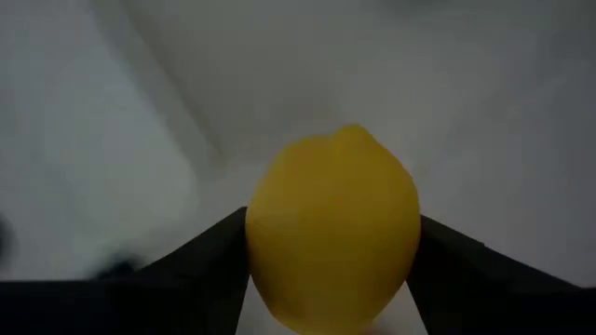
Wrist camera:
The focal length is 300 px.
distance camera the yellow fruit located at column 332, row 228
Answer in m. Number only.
0.076
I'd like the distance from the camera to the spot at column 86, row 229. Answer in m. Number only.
0.267
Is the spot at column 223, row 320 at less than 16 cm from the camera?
yes
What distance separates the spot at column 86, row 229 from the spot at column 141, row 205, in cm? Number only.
5.6
